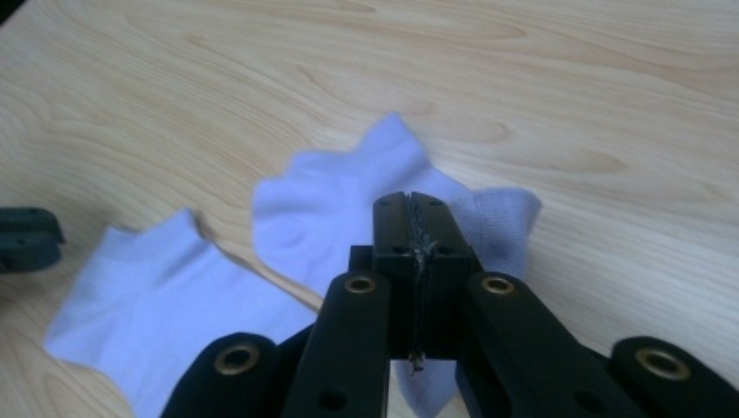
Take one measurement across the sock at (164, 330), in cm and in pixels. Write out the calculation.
Physical size ≈ 8.0 cm
Edges: (119, 387), (223, 258)
Size in the image = sqrt((223 - 119)^2 + (387 - 258)^2) = 166 px
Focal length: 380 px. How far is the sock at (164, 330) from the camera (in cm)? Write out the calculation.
Depth = focal length * physical size / size in the image = 380 * 8.0 / 166 = 18.3 cm
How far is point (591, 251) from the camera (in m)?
0.15
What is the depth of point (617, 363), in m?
0.05
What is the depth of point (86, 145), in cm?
27.6
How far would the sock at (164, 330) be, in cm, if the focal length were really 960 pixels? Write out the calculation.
Depth = focal length * physical size / size in the image = 960 * 8.0 / 166 = 46.3 cm
